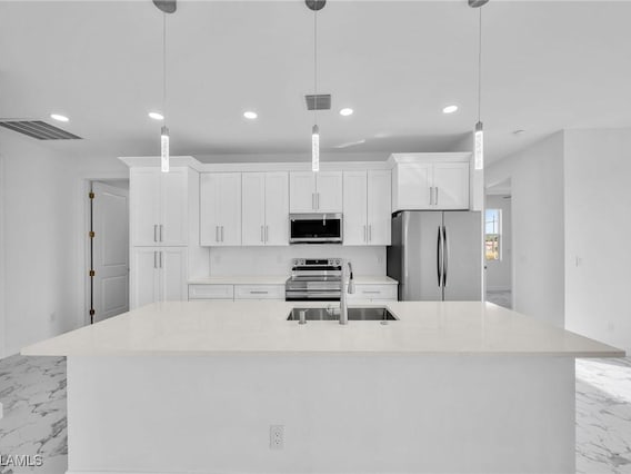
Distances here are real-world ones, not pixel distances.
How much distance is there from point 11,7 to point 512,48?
300cm

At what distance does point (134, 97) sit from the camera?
2.80 m

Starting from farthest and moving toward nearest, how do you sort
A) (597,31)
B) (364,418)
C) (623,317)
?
(623,317) > (597,31) > (364,418)

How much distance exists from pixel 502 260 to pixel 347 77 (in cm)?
793

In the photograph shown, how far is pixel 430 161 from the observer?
12.3 ft

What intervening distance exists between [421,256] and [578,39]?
220 cm

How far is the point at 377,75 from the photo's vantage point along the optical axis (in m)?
2.41

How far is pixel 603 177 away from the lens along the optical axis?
3654 millimetres

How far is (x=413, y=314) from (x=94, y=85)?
3.02 meters

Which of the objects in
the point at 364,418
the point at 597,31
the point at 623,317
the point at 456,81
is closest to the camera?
the point at 364,418

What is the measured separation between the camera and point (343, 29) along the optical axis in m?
1.90

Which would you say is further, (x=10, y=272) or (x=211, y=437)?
(x=10, y=272)

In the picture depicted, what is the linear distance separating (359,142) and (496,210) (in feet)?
20.1

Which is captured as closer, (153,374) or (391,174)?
(153,374)

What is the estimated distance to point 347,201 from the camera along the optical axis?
4.08m

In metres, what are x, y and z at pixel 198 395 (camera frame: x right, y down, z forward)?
(-0.61, 0.82, 1.66)

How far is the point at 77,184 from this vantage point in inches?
184

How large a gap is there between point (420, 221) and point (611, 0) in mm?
2213

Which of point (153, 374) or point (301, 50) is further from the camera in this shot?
point (301, 50)

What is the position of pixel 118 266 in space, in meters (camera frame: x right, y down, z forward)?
(-3.24, 0.48, 5.26)

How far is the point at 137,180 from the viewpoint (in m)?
3.91

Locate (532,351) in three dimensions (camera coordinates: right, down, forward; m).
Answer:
(0.94, 0.49, 1.35)

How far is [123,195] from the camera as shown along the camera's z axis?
5.43 meters
